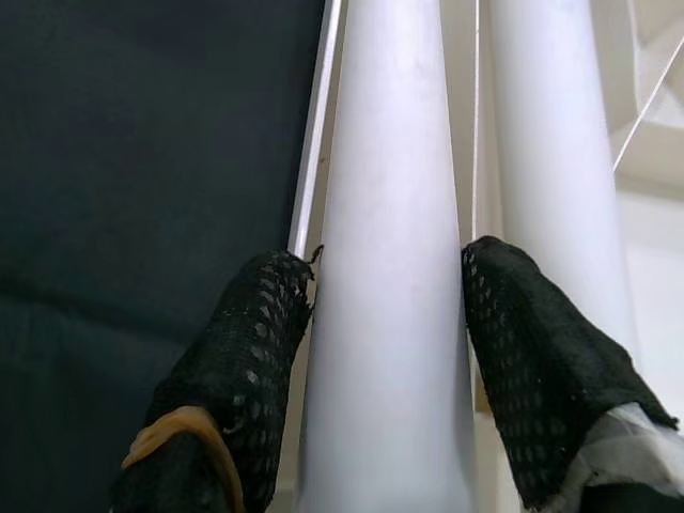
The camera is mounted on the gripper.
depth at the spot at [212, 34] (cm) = 17.9
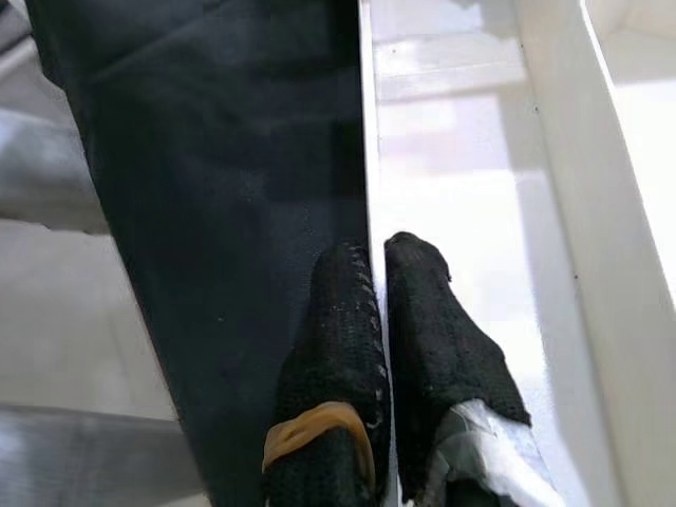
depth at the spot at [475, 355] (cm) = 6.2
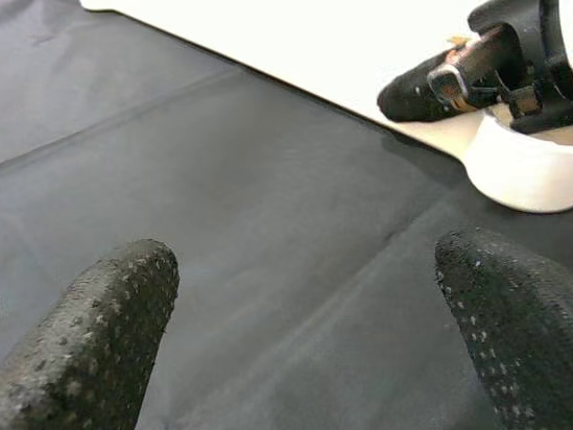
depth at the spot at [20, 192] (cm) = 24.3
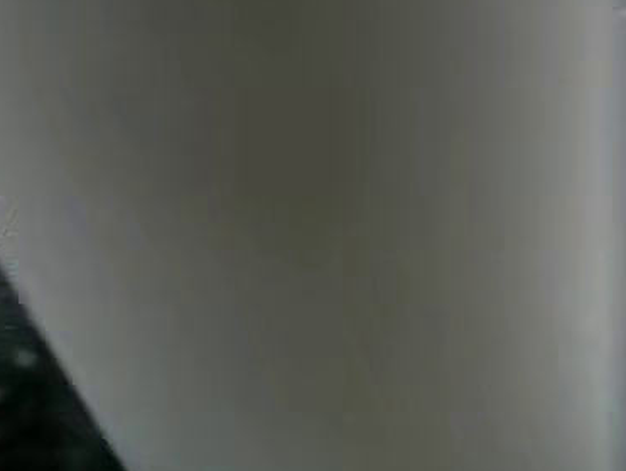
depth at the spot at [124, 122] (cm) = 4.4
